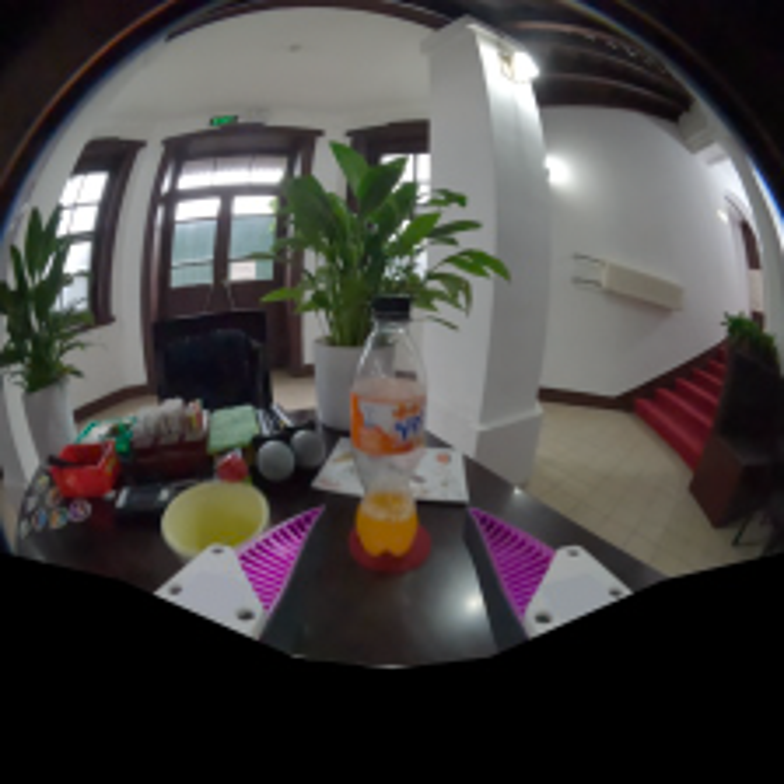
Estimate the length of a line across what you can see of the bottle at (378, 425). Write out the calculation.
Real size: about 5.0 cm
Endpoints: (351, 425), (421, 425)
Size in pixels = 421 - 351 = 70 px
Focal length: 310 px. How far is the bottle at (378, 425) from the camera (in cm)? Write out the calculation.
Depth = focal length * real size / size in pixels = 310 * 5.0 / 70 = 22.1 cm
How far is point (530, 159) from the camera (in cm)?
98.9
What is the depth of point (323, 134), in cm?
247.3
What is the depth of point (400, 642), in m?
0.183
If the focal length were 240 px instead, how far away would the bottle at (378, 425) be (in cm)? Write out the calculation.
Depth = focal length * real size / size in pixels = 240 * 5.0 / 70 = 17.1 cm
